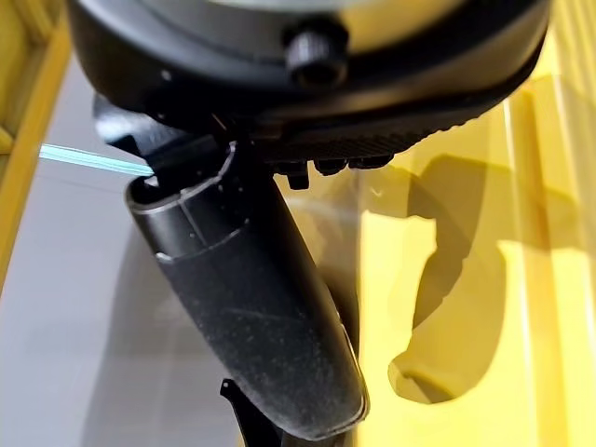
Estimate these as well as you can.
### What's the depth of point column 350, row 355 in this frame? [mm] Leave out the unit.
94

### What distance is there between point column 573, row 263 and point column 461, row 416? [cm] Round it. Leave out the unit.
7

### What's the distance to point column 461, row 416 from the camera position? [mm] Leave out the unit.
97

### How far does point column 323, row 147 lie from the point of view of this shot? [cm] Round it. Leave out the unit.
7

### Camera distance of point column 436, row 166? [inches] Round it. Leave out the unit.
5

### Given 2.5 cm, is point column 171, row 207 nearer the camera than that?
no

